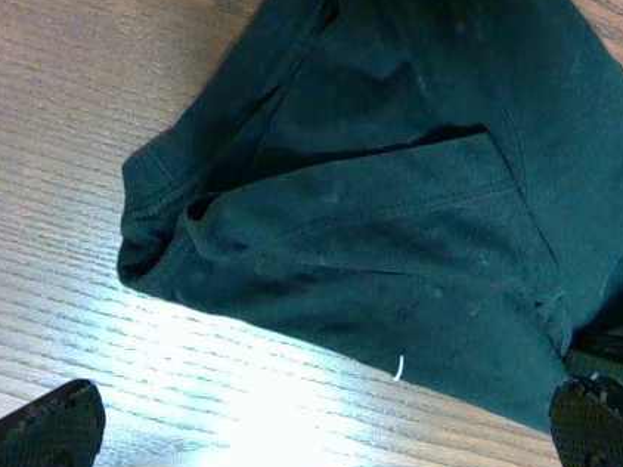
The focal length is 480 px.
Hey, is the hand aimed at the fabric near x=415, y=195 to within about 2.3 centimeters? Yes or no?
Answer: no
Looking down the gripper's axis, how far ahead of the tips is the fabric? A rough figure will do. Tell me briefly.
Answer: Still 11 centimeters.
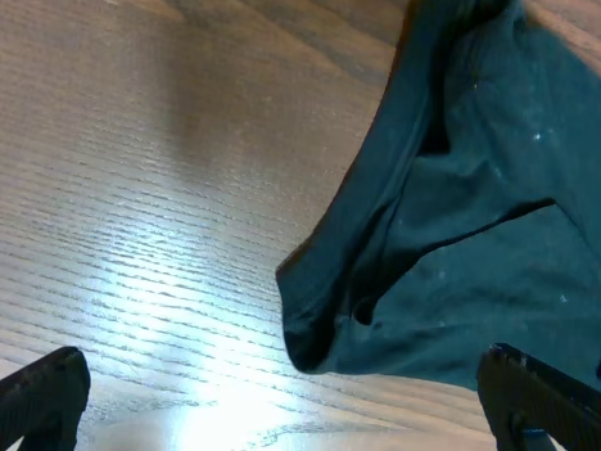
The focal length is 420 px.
Looking down the gripper's axis, how far ahead of the tips is the fabric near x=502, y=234? A rough figure will do. Tell me briefly.
Answer: Still 13 centimeters.
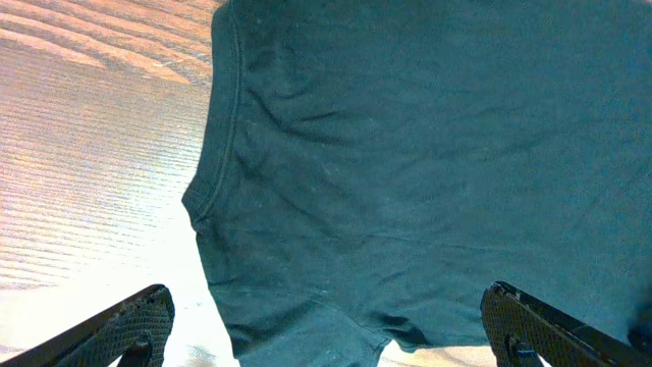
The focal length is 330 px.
Looking down the gripper's axis, how far ahead of the tips is the fabric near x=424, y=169? A rough figure will do. Tell me briefly.
Answer: Still 21 centimeters.
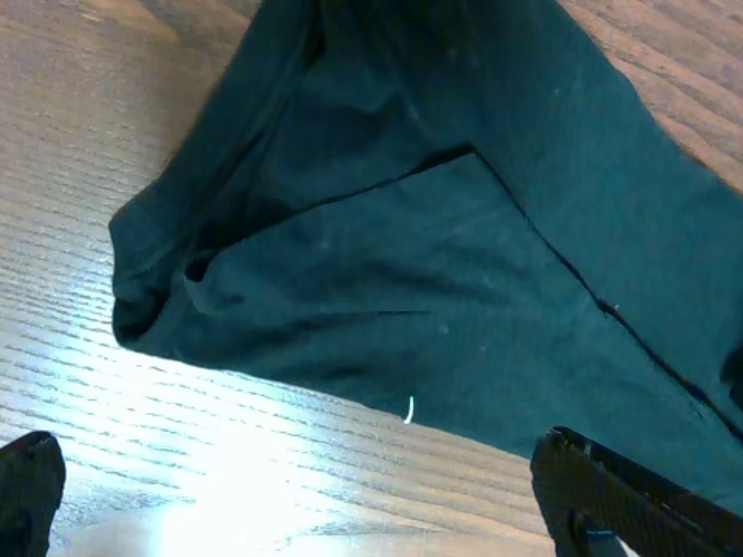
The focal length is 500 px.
Looking down the gripper's axis, how far ahead of the tips is the fabric near x=427, y=226? A rough figure will do. Tell me briefly.
Answer: Still 13 centimeters.
